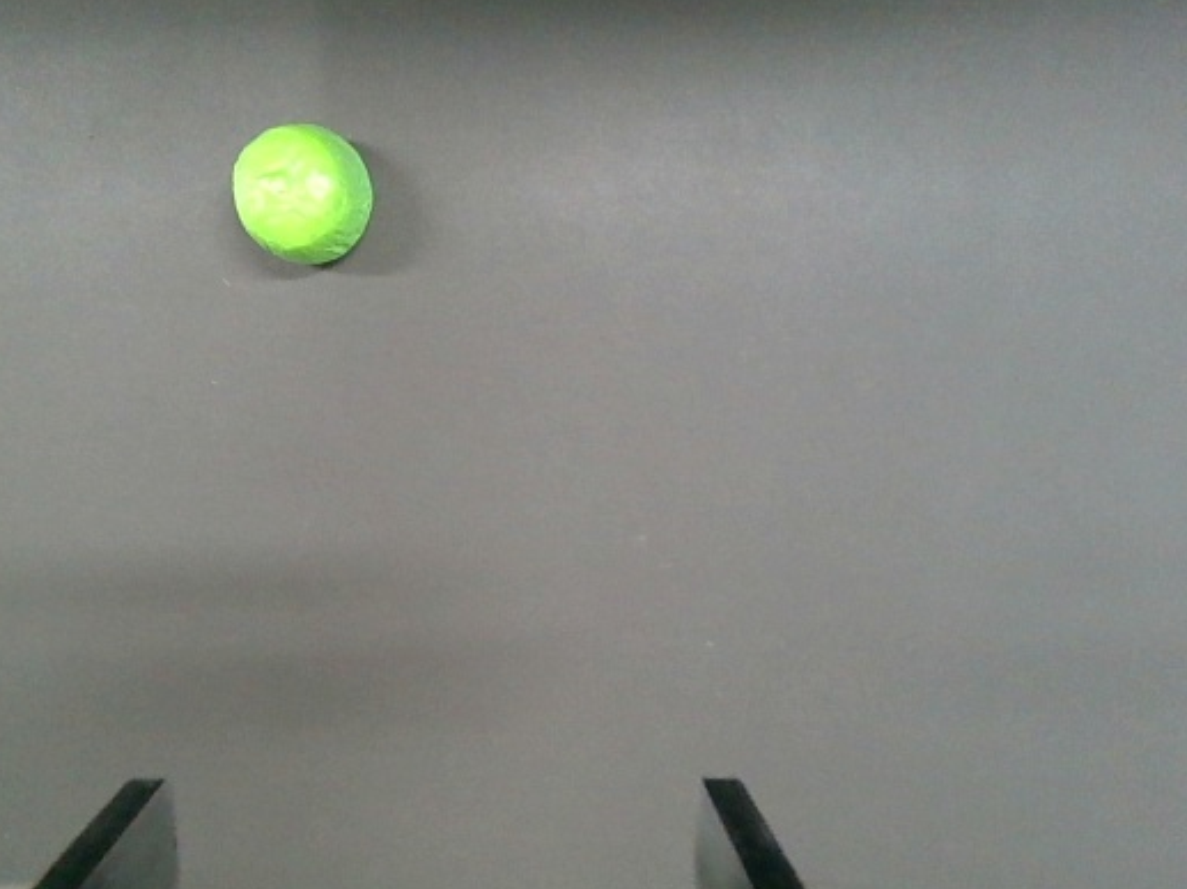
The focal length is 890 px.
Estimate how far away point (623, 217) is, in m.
0.538
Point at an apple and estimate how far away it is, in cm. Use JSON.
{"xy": [304, 194], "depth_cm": 47.0}
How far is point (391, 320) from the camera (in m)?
0.554
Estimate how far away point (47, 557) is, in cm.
59.3
